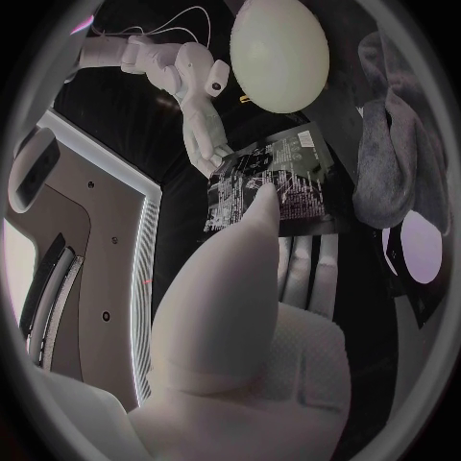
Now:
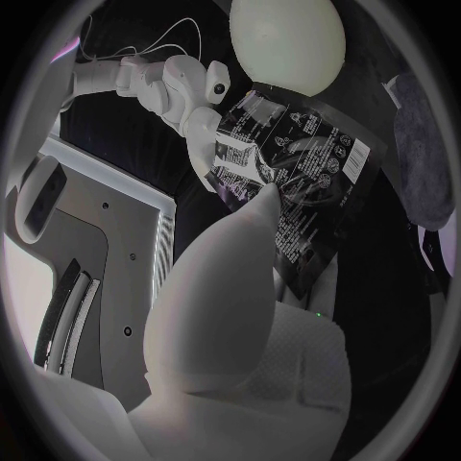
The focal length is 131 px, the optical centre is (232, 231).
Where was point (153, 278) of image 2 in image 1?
[134, 264]
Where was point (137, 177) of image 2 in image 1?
[126, 159]
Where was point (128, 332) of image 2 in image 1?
[106, 317]
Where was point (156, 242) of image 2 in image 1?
[139, 228]
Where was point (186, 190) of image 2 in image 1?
[173, 179]
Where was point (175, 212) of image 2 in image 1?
[160, 200]
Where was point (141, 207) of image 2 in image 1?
[127, 191]
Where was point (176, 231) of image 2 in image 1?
[160, 219]
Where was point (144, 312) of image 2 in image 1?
[123, 298]
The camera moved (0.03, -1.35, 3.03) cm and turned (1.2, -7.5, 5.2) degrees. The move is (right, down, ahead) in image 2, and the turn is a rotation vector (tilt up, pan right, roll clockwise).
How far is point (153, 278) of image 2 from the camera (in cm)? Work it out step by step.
Same point in image 1: (134, 264)
Lens distortion: too large to triangulate
Depth by eye: about 113.6 cm
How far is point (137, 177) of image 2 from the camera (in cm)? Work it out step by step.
Same point in image 1: (126, 159)
Lens distortion: too large to triangulate
Depth by eye: about 129.5 cm
